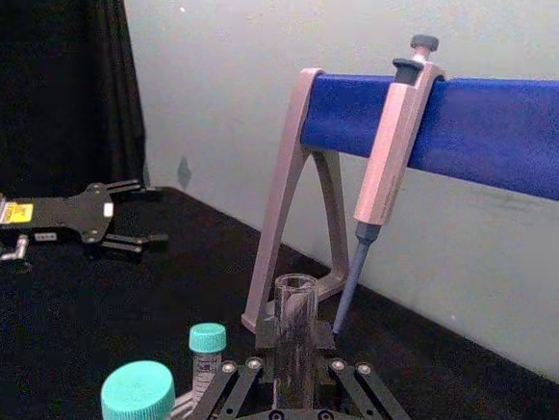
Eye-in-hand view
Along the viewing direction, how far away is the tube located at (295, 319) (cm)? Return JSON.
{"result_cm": 13.8}
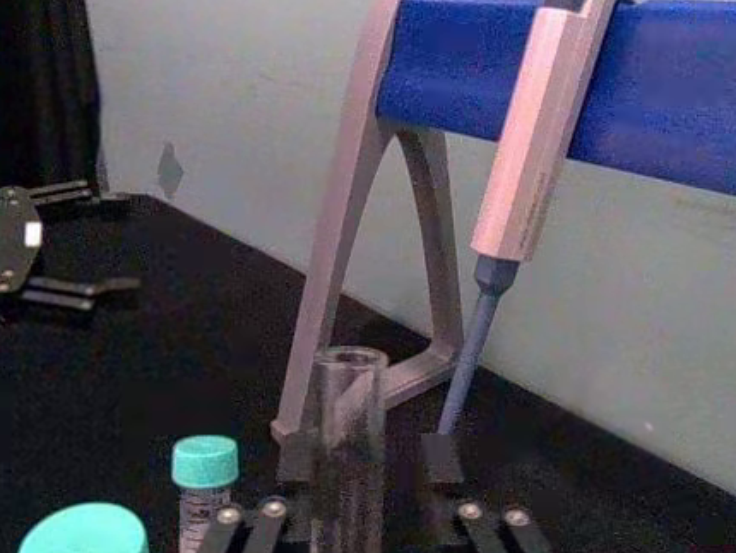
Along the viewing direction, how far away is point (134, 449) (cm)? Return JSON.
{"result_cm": 41.4}
